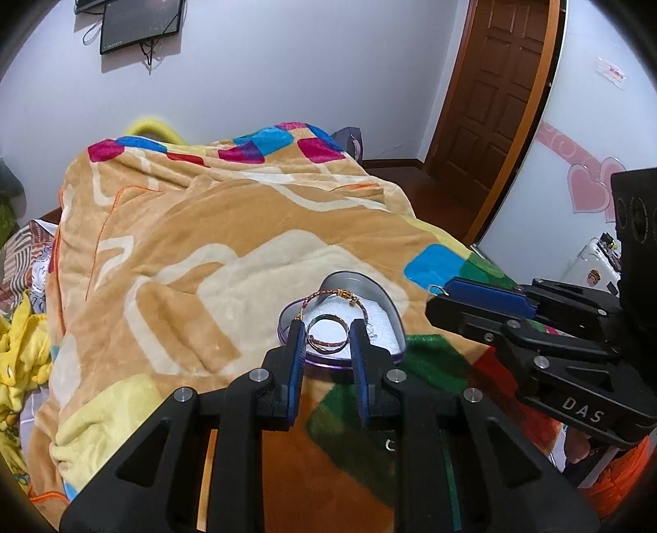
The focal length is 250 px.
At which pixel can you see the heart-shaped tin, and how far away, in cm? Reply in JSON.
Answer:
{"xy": [370, 287], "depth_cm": 22.8}

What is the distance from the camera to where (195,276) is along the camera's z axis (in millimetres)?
236

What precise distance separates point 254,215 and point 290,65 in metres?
1.248

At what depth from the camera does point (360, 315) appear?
0.702ft

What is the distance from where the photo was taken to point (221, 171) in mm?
495

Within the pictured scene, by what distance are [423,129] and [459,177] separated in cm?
53.4

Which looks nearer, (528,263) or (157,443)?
(157,443)

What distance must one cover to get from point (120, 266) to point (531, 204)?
52.59 inches

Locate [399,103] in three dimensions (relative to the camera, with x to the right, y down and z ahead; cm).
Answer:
(52.0, -118.9, 154.5)

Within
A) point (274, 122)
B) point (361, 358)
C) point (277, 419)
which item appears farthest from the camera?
point (274, 122)

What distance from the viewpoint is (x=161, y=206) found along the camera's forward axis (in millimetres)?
328

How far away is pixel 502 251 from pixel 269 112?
1.439m

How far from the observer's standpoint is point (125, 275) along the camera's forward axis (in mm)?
217

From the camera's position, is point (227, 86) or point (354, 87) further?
point (354, 87)

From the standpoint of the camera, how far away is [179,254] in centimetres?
24.6

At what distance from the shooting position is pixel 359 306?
22.1 centimetres

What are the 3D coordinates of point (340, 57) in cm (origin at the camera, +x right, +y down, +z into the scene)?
(6.5, -120.4, 110.3)

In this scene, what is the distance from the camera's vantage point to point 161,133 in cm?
91.6
